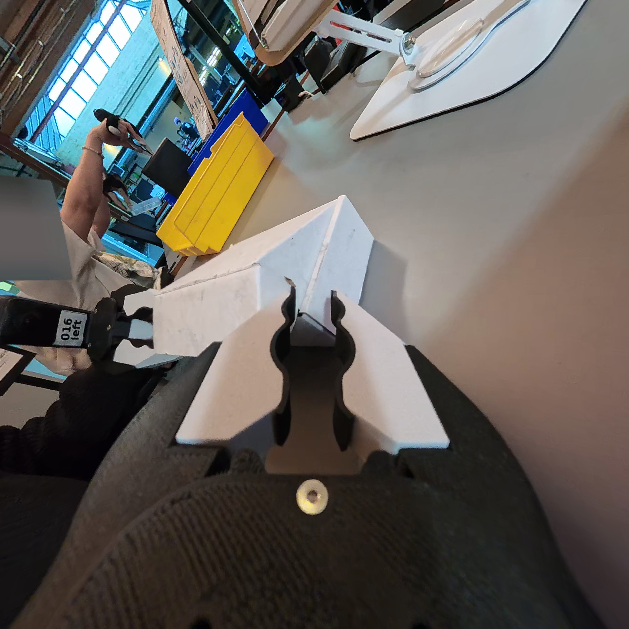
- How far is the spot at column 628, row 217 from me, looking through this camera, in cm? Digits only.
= 11.9
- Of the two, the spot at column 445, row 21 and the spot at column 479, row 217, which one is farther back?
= spot at column 445, row 21
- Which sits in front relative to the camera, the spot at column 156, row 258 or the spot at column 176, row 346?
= spot at column 176, row 346
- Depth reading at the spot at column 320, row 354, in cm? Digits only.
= 21.5
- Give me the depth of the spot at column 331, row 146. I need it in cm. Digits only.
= 40.1
